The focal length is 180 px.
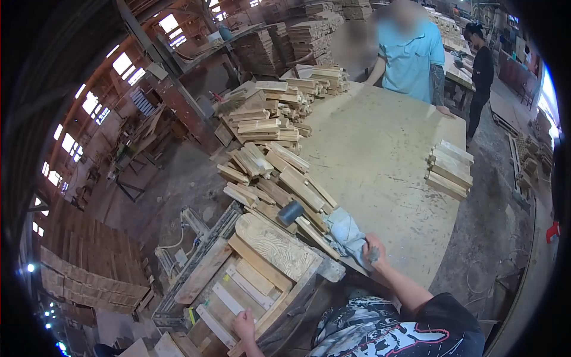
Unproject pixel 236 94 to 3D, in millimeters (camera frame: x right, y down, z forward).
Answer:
(-597, -1003, 1944)

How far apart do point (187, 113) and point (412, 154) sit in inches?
88.86

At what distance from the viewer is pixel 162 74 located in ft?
4.307

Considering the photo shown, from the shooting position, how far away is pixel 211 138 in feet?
7.491

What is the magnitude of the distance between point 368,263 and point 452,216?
1.480 feet

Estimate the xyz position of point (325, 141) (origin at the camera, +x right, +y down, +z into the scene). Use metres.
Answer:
(0.203, -0.199, 0.935)

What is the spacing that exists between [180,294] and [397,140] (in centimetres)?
139.5

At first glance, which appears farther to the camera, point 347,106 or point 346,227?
point 347,106

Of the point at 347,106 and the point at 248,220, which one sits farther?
the point at 347,106

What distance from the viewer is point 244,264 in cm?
76.4

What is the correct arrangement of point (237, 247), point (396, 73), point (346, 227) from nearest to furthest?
point (346, 227)
point (237, 247)
point (396, 73)

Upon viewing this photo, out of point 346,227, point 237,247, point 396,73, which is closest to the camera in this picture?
point 346,227

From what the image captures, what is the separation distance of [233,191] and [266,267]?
0.394 m

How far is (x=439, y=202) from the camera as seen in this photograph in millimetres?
578

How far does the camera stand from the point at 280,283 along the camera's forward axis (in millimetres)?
660

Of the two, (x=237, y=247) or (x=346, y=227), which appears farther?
(x=237, y=247)

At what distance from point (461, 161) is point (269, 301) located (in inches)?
42.05

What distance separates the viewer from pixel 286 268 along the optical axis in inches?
25.18

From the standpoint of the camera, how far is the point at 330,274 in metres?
0.584

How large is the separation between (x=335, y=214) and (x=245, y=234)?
0.389 metres

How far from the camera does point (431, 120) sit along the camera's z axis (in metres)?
0.786

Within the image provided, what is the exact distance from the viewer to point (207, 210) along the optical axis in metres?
2.040

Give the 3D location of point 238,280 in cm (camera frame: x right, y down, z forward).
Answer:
(-22.7, 47.5, 75.4)
